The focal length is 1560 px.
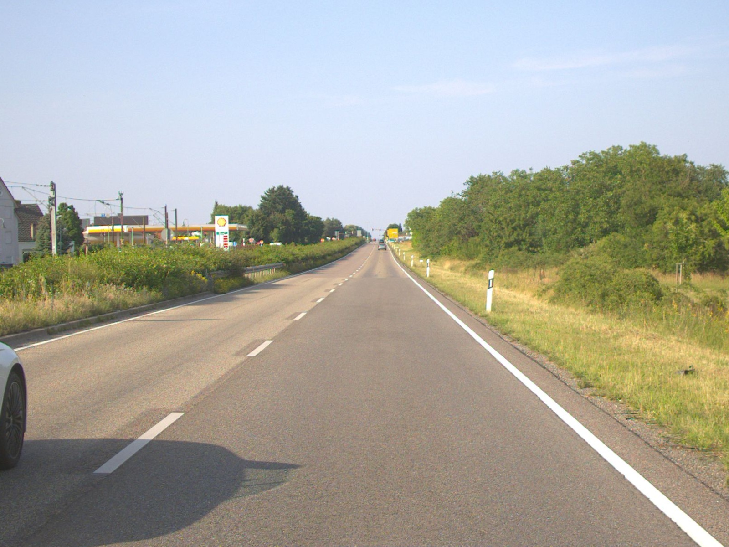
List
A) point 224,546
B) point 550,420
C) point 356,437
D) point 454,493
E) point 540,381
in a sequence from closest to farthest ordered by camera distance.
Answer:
1. point 224,546
2. point 454,493
3. point 356,437
4. point 550,420
5. point 540,381

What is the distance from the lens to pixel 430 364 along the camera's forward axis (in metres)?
21.0

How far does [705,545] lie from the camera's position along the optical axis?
27.0 feet

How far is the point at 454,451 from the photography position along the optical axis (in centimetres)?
1204

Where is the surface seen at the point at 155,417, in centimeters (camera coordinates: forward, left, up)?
(1440, 192, -131)

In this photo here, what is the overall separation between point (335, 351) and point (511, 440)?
11394 millimetres

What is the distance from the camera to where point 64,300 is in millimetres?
30542

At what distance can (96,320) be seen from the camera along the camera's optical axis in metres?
30.8

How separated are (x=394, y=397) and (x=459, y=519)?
7.37 meters

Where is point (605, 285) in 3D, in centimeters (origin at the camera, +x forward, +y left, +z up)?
(4895, -757, -38)

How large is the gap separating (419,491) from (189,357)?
12.6 meters

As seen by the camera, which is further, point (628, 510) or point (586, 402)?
point (586, 402)

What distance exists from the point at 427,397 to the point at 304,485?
6.23 meters

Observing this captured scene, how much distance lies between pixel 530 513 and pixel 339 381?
368 inches

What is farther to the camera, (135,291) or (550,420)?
(135,291)

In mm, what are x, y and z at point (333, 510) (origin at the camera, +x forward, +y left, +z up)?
(9366, 186, -1413)

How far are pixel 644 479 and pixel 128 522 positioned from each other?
3.74 meters

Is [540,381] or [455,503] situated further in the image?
[540,381]

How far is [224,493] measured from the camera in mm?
9926

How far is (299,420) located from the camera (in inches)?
557

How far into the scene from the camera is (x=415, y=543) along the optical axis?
27.1 ft

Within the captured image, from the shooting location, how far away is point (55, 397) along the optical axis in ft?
53.5

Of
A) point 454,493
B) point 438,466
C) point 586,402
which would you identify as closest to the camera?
point 454,493
